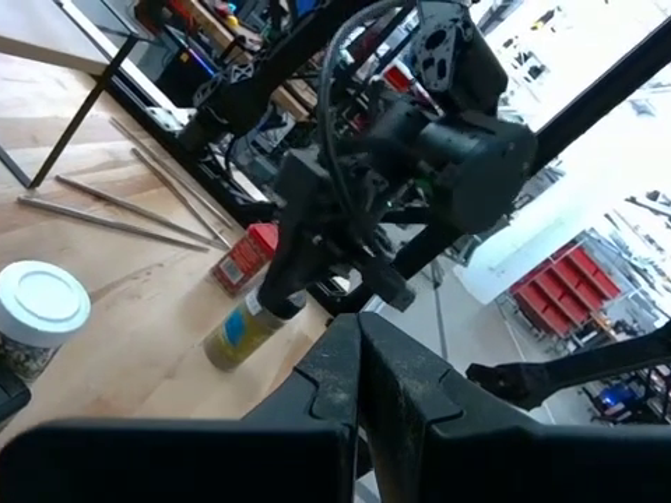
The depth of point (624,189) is 4.40 m.
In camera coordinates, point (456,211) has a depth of 0.31 m.
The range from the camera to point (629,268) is 4.43 m.
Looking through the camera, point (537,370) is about 0.75 m away.
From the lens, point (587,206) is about 4.51 m away.
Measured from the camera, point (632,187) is 4.38 m away.
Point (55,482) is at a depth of 0.03 m.
